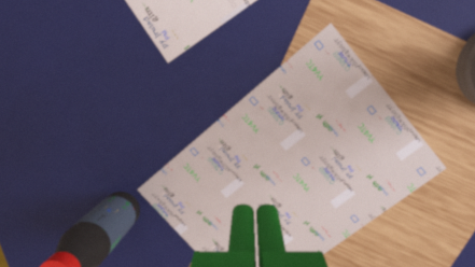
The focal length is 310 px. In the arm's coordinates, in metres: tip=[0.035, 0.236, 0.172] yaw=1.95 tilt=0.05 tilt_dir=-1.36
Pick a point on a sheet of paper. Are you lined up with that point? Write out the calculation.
Sheet of paper: at (297, 156)
Where the gripper would land: (260, 132)
Error right in the picture ≈ 0.044 m
Error up in the picture ≈ -0.028 m
Picture right, in the arm's axes = (cos(yaw), sin(yaw)) = (cos(1.95), sin(1.95)) = (-0.370, 0.929)
Picture up, in the arm's axes = (-sin(yaw), cos(yaw)) = (-0.929, -0.370)
Move = error right × picture right + error up × picture up = 0.044 × (-0.370, 0.929) + (-0.028) × (-0.929, -0.370) = (0.010, 0.051) m
Target = tip + move = (0.035, 0.236) + (0.010, 0.051) = (0.045, 0.287) m
Distance to move = √(0.010² + 0.051²) = 0.052 m
Lined up (within 0.02 m)? 0.052 ≥ 0.02, so no
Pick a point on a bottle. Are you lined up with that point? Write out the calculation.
Bottle: at (93, 237)
Where the gripper would land: (260, 132)
Error right in the picture ≈ -0.158 m
Error up in the picture ≈ -0.085 m
Picture right, in the arm's axes = (cos(yaw), sin(yaw)) = (cos(1.95), sin(1.95)) = (-0.370, 0.929)
Picture up, in the arm's axes = (-sin(yaw), cos(yaw)) = (-0.929, -0.370)
Move = error right × picture right + error up × picture up = -0.158 × (-0.370, 0.929) + (-0.085) × (-0.929, -0.370) = (0.137, -0.115) m
Target = tip + move = (0.035, 0.236) + (0.137, -0.115) = (0.172, 0.121) m
Distance to move = √(0.137² + (-0.115)²) = 0.179 m
Lined up (within 0.02 m)? 0.179 ≥ 0.02, so no
